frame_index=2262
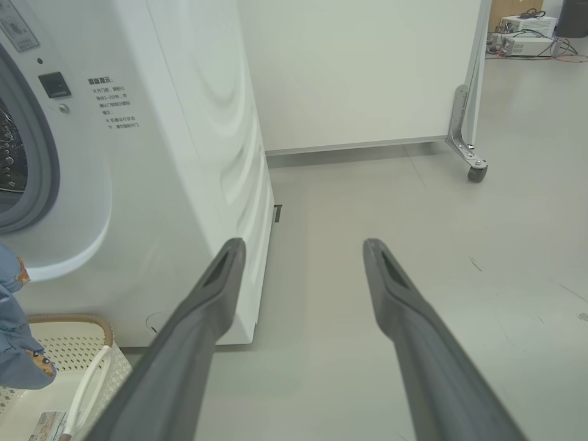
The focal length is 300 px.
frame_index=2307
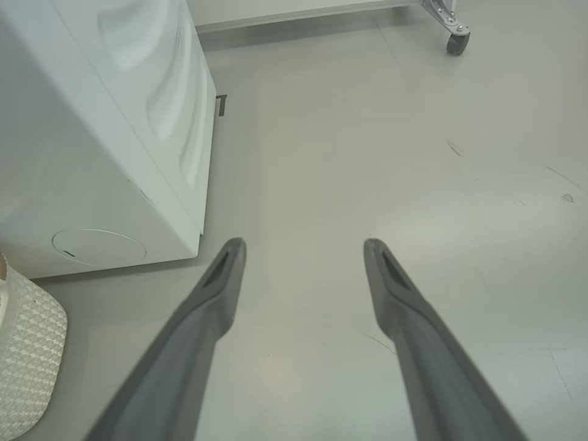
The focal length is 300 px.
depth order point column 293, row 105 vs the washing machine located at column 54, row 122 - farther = Point column 293, row 105.
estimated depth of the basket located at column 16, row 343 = 31.5 cm.
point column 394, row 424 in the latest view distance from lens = 32.0 cm.
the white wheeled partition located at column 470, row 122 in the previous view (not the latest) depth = 99.5 cm.
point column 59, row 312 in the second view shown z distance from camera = 40.2 cm.
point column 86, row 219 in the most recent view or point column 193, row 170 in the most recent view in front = Point column 86, row 219 in the most recent view.
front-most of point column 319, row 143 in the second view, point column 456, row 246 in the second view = Point column 456, row 246 in the second view.
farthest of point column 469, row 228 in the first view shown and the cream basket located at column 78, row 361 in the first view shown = Point column 469, row 228 in the first view shown.
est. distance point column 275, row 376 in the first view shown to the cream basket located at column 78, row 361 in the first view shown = 34.6 cm.
